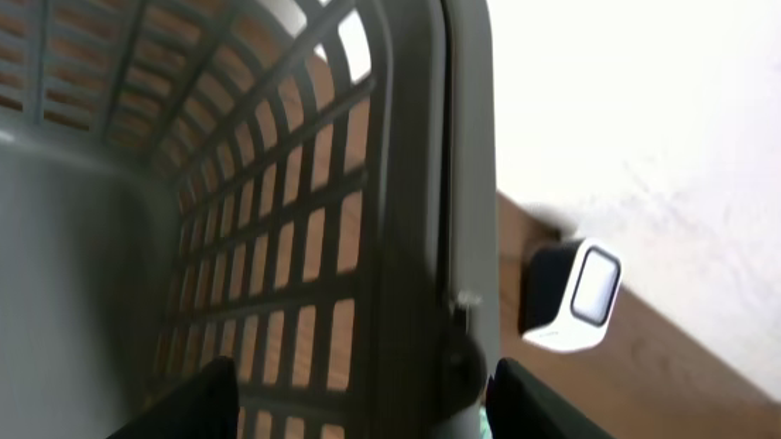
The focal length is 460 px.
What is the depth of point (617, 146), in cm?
46.0
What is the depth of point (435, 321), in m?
0.10
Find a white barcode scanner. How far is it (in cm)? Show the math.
Pixel: (572, 278)
Endpoints: (524, 282), (613, 304)
Span in the image = sqrt((613 - 524)**2 + (304 - 282)**2) = 92 px
Real span ~ 10.2 cm
Depth = focal length * real span / span in the image = 460 * 10.2 / 92 = 51.0 cm
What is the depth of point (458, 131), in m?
0.12
